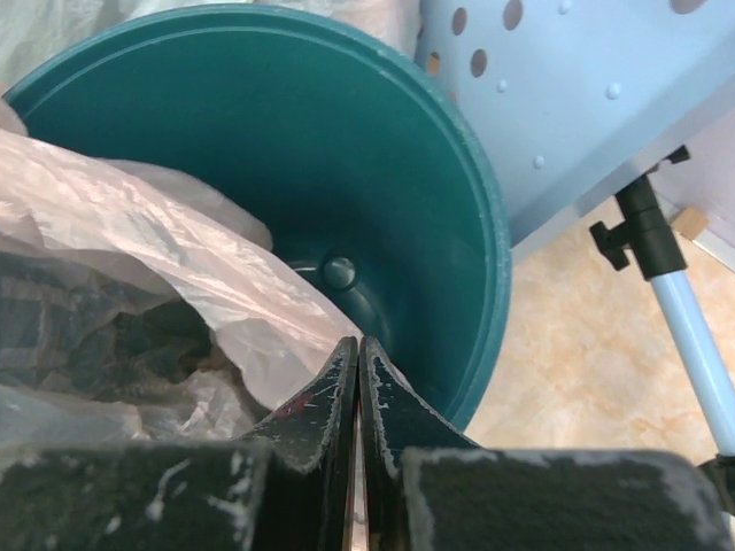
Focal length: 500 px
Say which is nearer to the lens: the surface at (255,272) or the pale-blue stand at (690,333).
The surface at (255,272).
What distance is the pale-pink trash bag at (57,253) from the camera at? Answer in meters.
0.211 m.
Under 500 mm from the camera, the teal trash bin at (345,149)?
Yes.
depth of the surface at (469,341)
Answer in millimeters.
204 mm.
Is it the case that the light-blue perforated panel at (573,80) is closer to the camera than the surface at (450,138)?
No.
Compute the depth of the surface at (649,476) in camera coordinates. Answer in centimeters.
3.2 cm.
